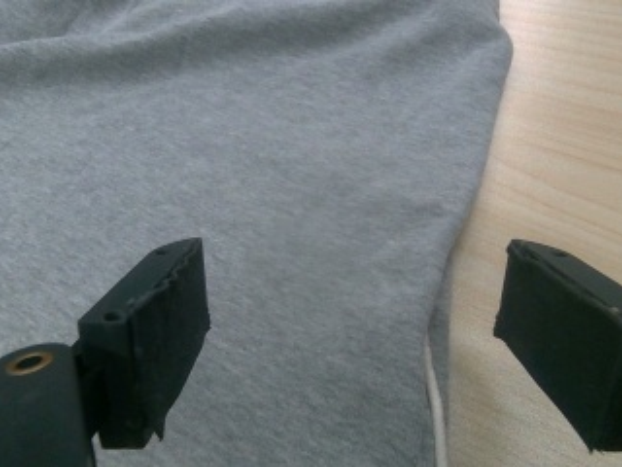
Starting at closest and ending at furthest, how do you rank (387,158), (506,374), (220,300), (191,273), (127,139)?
(191,273)
(506,374)
(220,300)
(387,158)
(127,139)

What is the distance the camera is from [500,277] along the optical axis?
0.454 feet

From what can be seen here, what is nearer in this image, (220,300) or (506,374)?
(506,374)

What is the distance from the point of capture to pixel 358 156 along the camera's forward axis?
172mm

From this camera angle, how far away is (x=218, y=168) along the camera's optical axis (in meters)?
0.176

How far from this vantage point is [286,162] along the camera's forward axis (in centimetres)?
17.4

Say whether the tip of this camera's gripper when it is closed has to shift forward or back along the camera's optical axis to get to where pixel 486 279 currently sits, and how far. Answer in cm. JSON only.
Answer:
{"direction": "forward", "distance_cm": 2.6}

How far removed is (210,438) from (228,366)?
0.80 inches

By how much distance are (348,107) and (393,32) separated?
57 millimetres

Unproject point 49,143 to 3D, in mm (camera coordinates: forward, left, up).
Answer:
(193, 120, 41)

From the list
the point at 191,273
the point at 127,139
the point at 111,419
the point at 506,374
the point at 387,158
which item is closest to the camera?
the point at 111,419

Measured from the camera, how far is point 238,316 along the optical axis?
138 mm

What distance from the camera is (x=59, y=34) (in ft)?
0.804

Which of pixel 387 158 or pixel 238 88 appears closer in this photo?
pixel 387 158

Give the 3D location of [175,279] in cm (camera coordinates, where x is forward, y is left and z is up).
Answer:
(8.0, 2.5, -0.9)

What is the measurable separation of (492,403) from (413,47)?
163 mm

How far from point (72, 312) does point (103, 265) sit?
0.019 m

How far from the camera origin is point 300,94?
196 mm

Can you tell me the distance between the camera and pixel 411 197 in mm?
157

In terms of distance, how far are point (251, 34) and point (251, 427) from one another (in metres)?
0.184

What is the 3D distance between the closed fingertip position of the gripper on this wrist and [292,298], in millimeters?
35

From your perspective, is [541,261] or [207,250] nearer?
[541,261]

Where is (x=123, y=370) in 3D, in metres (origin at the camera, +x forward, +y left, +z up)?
(0.065, 0.029, -0.021)

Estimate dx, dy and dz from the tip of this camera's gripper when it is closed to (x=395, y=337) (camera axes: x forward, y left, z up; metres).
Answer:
(0.016, -0.016, -0.025)

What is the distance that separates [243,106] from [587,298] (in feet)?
0.534

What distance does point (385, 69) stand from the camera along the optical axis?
20.0 centimetres

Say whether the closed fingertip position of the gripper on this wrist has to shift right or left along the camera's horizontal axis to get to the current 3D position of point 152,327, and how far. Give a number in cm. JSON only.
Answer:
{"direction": "left", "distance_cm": 3.6}
